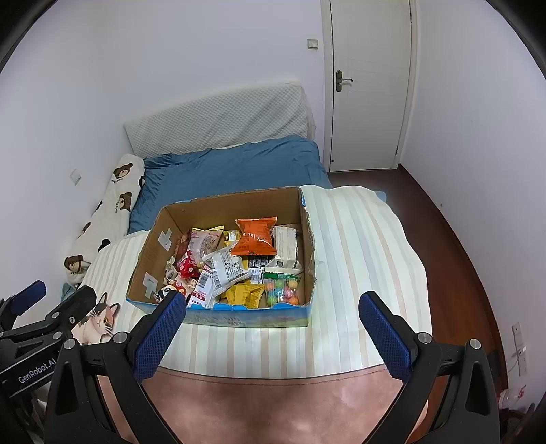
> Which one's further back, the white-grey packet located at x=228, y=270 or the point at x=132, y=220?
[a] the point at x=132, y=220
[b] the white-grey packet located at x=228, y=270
[a] the point at x=132, y=220
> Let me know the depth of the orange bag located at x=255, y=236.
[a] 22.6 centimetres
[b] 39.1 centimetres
[b] 39.1 centimetres
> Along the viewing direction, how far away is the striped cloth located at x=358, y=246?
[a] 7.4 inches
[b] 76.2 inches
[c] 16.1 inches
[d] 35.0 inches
[c] 16.1 inches
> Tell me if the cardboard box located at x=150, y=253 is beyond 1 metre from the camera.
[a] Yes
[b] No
[b] No
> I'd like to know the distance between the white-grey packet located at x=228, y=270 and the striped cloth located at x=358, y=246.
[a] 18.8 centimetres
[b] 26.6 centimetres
[b] 26.6 centimetres
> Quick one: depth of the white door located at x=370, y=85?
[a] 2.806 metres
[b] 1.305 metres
[b] 1.305 metres
